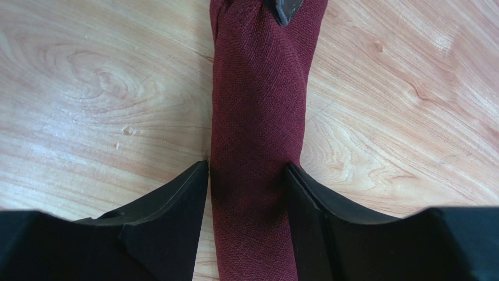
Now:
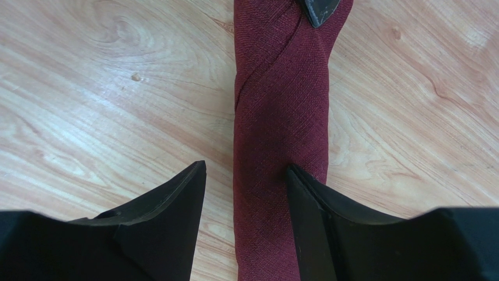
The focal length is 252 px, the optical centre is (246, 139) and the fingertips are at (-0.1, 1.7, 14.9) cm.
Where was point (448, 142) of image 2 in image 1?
[434, 139]
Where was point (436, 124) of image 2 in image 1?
[421, 124]
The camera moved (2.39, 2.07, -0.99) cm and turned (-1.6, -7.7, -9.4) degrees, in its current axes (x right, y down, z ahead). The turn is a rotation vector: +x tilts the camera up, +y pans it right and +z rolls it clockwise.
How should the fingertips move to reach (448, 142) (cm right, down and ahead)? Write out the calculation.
In image 1: (434, 139)
Lens distortion: small
Without the rotation = (434, 139) rotated by (1.6, 7.7, 9.4) degrees = (490, 169)
Disparity in x = 490 − 448 = 42 px
Pixels from centre = 490 − 246 = 244 px
Depth = (focal length × move right − pixels from centre × move ahead) ÷ disparity = (252 × 2.39 − 244 × (-0.99)) ÷ 42 = (602.28 − (-241.56)) ÷ 42 = 843.84 ÷ 42 = 20.1 cm
Right of the camera ≈ 16.4 cm
Down from the camera ≈ 0.2 cm
From the fingertips = (right, down, depth) − fingertips = (16.4, 0.2, 20.1) − (-0.1, 1.7, 14.9) = (16.5, -1.5, 5.2) cm
Between the fingers? no
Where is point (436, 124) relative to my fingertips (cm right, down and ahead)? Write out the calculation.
In image 1: (421, 124)
Lens distortion: small
Without the rotation = (421, 124) rotated by (1.6, 7.7, 9.4) degrees = (477, 150)
Disparity in x = 477 − 436 = 41 px
Pixels from centre = 477 − 246 = 231 px
Depth = (focal length × move right − pixels from centre × move ahead) ÷ disparity = (252 × 2.39 − 231 × (-0.99)) ÷ 41 = (602.28 − (-228.69)) ÷ 41 = 830.97 ÷ 41 = 20.3 cm
Right of the camera ≈ 15.5 cm
Down from the camera ≈ -1.3 cm
From the fingertips = (right, down, depth) − fingertips = (15.5, -1.3, 20.3) − (-0.1, 1.7, 14.9) = (15.6, -3.0, 5.4) cm
Between the fingers? no
